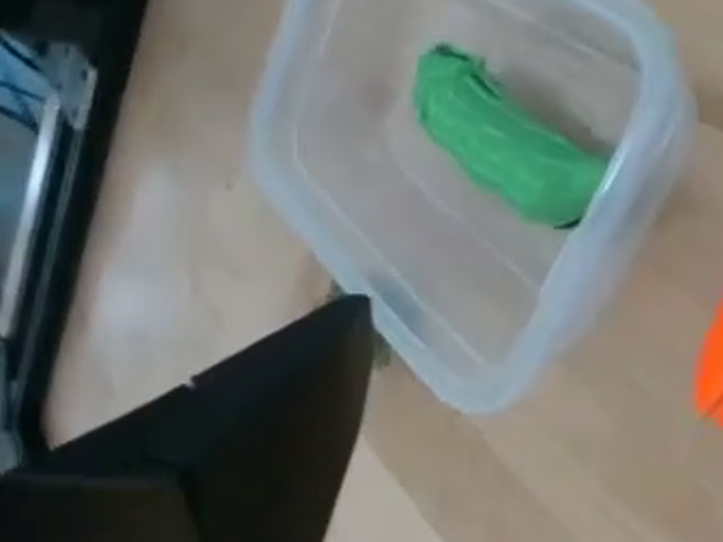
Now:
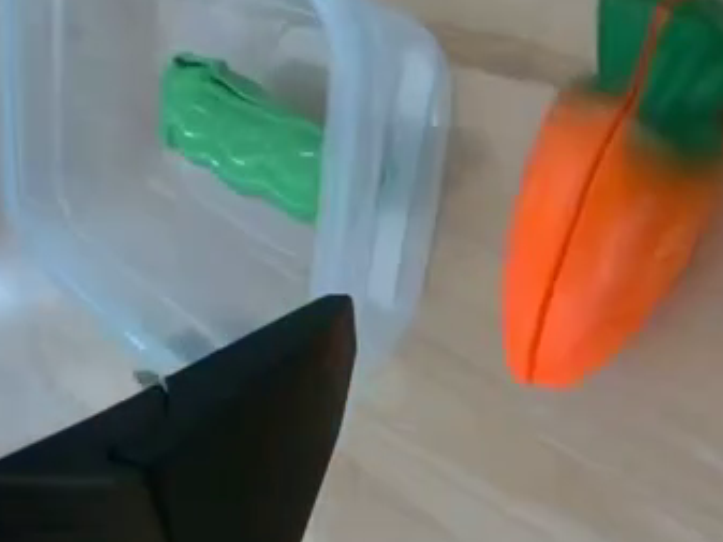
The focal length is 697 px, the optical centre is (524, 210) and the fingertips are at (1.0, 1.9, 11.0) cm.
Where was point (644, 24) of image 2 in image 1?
out of view
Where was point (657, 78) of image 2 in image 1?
out of view
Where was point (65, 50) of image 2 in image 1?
[337, 18]
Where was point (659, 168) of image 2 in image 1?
out of view
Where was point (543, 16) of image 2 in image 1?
out of view
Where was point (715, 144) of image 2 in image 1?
out of view
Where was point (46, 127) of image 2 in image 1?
[303, 76]
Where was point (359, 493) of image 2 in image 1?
[481, 472]
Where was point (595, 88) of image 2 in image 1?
out of view
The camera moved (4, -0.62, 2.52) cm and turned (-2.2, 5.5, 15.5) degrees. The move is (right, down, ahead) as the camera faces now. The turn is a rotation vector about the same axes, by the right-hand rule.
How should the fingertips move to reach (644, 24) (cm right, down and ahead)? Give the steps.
Match in image 1: out of view, so can't triangulate
Estimated depth ≈ 12.0 cm
Right of the camera = (x - centre x) * depth / focal length = (644 - 524) * 12.0 / 697 = 2.1 cm
Down from the camera = (y - centre y) * depth / focal length = (24 - 210) * 12.0 / 697 = -3.2 cm
Offset = (right, down, depth) - fingertips = (2.1, -3.2, 12.0) - (1.0, 1.9, 11.0) = (1.1, -5.1, 1.0) cm
Between the fingers? no
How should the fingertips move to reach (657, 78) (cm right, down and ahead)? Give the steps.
Match in image 1: out of view, so can't triangulate
Estimated depth ≈ 12.0 cm
Right of the camera = (x - centre x) * depth / focal length = (657 - 524) * 12.0 / 697 = 2.3 cm
Down from the camera = (y - centre y) * depth / focal length = (78 - 210) * 12.0 / 697 = -2.3 cm
Offset = (right, down, depth) - fingertips = (2.3, -2.3, 12.0) - (1.0, 1.9, 11.0) = (1.3, -4.2, 1.0) cm
Between the fingers? no
